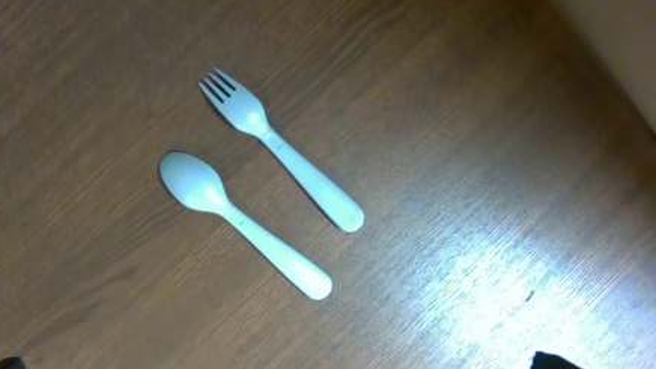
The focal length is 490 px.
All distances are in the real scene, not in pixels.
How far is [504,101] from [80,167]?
32.9cm

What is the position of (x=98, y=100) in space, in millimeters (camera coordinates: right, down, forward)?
(-164, -60, 333)

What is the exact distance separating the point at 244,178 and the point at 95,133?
0.112 meters

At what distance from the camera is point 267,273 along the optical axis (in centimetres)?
36.9

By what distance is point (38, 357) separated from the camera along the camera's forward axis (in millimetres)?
331

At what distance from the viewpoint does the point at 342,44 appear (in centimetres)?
37.4

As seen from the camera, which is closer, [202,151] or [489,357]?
[202,151]

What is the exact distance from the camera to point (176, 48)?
34.5 centimetres

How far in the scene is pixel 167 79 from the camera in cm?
34.4

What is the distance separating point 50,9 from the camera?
322 mm

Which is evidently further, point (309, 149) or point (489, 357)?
point (489, 357)

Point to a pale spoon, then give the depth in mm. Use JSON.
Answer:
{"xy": [242, 223], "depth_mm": 360}

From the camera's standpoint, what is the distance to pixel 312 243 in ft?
1.235

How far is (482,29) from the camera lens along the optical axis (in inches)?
15.75

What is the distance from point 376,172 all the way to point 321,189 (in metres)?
0.047

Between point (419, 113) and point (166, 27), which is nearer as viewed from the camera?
point (166, 27)

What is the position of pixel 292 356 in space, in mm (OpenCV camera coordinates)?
(-28, 135, 378)

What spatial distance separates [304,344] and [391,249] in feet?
0.332
